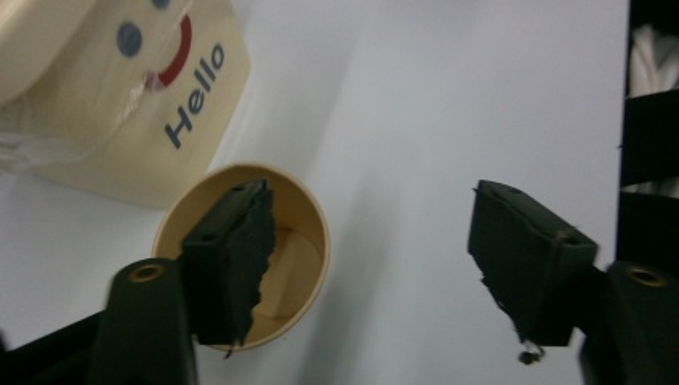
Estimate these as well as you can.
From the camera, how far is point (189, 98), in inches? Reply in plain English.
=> Point (189, 98) is at a depth of 7.7 in.
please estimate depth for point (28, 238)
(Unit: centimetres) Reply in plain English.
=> In this image, the depth of point (28, 238) is roughly 23.3 cm.
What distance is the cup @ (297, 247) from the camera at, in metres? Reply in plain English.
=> The estimated depth of the cup @ (297, 247) from the camera is 0.219 m.
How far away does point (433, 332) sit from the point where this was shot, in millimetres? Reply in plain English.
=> The camera sees point (433, 332) at a depth of 201 mm.
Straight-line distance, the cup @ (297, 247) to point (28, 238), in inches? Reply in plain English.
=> The cup @ (297, 247) and point (28, 238) are 7.2 in apart.
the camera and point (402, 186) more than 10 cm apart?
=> yes
